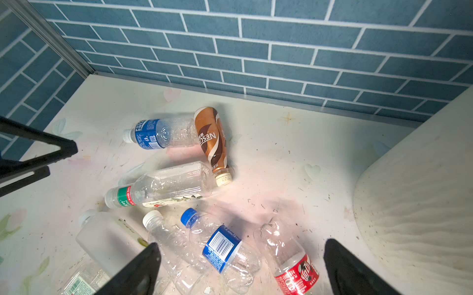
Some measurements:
tool tip to the brown bottle near (209, 128) - 28 cm
jaw tips to the blue-labelled bottle near (158, 133) forward along the gripper's pointing direction - 28 cm
